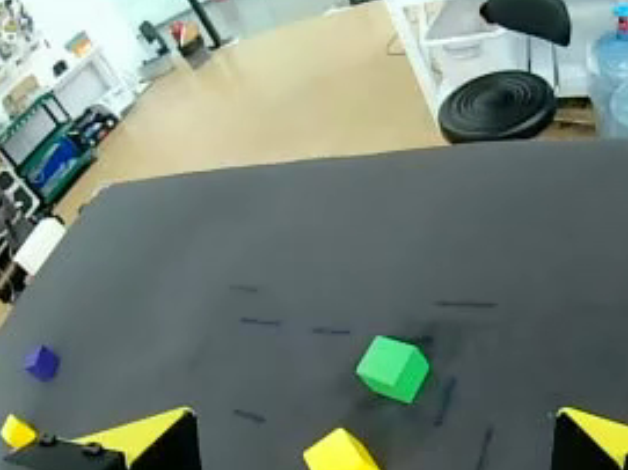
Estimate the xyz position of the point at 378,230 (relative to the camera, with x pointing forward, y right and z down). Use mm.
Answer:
(427, 57, -4)

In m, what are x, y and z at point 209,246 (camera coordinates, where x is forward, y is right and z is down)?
(0.543, -0.118, 0.013)

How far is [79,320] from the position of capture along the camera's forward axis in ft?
1.925

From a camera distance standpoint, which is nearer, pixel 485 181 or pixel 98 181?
pixel 485 181

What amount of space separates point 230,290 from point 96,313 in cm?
22.9

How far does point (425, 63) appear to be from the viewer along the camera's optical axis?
1.604 meters

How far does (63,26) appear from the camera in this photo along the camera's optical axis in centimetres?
380.9

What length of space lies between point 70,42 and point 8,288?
93.82 inches

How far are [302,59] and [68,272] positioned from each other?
260.2 cm

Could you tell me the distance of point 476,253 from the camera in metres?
0.357

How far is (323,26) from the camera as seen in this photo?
3.311 metres

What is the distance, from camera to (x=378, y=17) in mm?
3005

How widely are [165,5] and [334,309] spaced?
4.386 metres

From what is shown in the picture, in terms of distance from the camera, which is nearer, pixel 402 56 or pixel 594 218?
pixel 594 218

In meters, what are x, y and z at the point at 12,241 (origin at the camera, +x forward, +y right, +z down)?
(2.321, -1.663, 0.029)

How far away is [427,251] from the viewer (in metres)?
0.383

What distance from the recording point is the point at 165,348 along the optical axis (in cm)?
46.0

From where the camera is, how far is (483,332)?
1.009 ft

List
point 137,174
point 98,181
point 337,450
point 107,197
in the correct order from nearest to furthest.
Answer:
point 337,450 < point 107,197 < point 137,174 < point 98,181

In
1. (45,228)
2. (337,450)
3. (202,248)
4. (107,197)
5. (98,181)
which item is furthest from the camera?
(98,181)

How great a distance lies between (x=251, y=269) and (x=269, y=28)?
380.7 centimetres

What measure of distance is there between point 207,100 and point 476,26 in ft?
7.228
